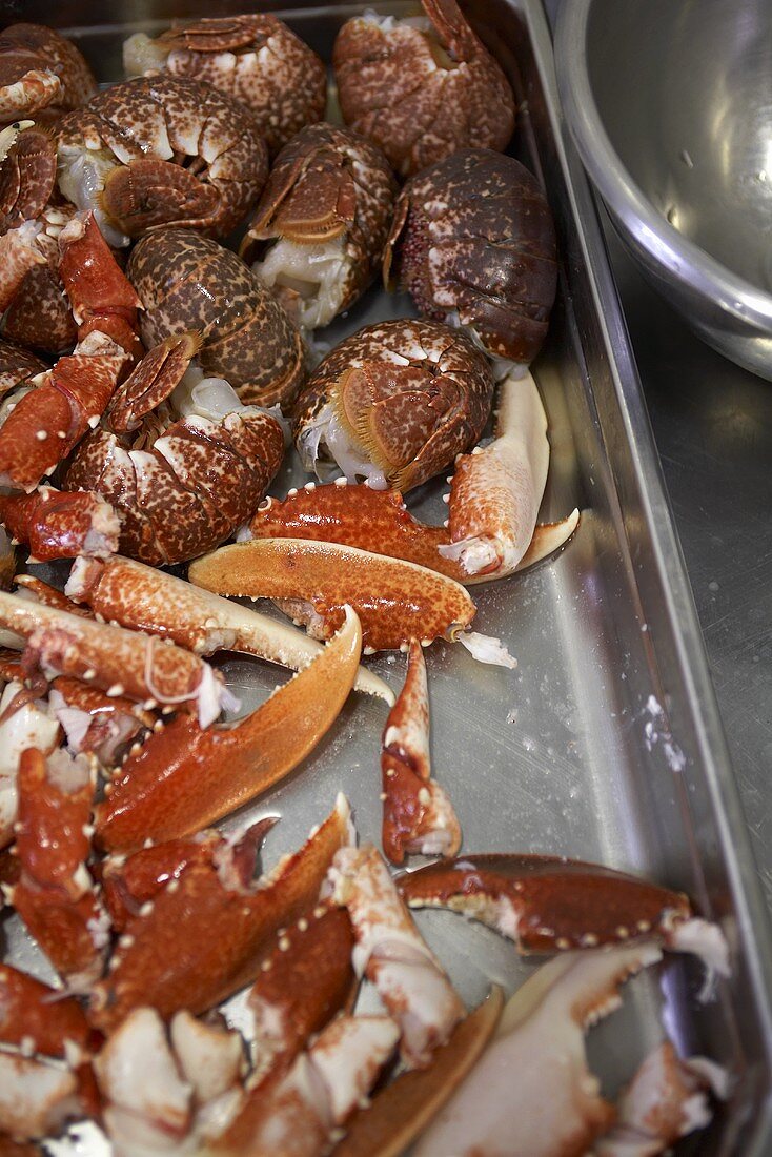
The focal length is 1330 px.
Need depth of the spot at pixel (492,181) from the camera. Around 0.493 metres.
Please tell me the depth of the orange crab claw seen at (384,527) as seen from the camera. Maybe 0.459 metres.
Please determine whether the spot at pixel (134,783) is closer to the camera than the spot at pixel (762,166). True or false? True.
Where along the depth axis is the crab leg seen at (194,615), counting from the camera? 0.437 metres.
What's the distance between the orange crab claw seen at (384,527) and the crab leg seen at (194,615)? Best guess: 0.073 metres.
